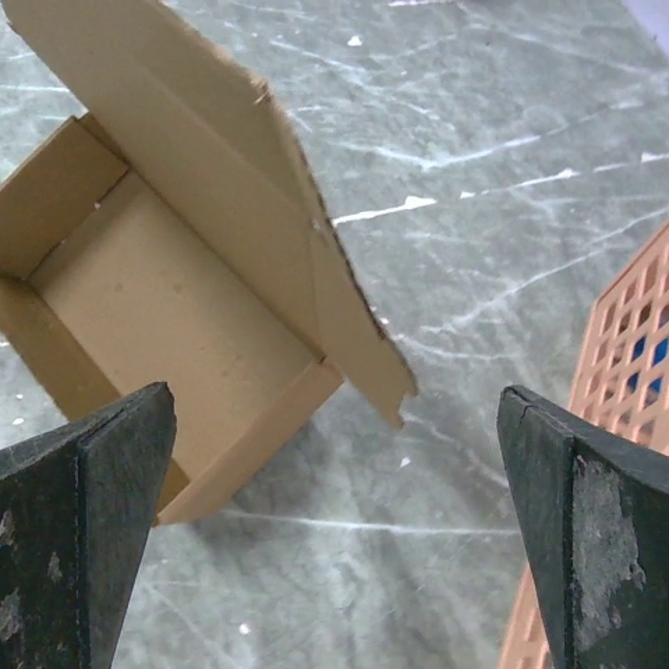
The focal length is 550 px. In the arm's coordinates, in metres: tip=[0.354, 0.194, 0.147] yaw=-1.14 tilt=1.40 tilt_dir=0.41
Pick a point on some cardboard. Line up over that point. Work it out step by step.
Cardboard: pixel (160, 244)
Spot straight below the gripper: (323, 503)
Offset right in the image ≈ -0.097 m
Offset up in the image ≈ 0.134 m
Image right, in the arm's axes = (cos(yaw), sin(yaw)) = (cos(-1.14), sin(-1.14)) = (0.418, -0.909)
Image up, in the arm's axes = (-sin(yaw), cos(yaw)) = (0.909, 0.418)
Move = offset right × image right + offset up × image up = -0.097 × (0.418, -0.909) + 0.134 × (0.909, 0.418) = (0.081, 0.144) m
Target = tip + move = (0.354, 0.194) + (0.081, 0.144) = (0.435, 0.338) m
Length of the move = √(0.081² + 0.144²) = 0.165 m
Lined up already (within 0.02 m)? 0.165 ≥ 0.02, so no
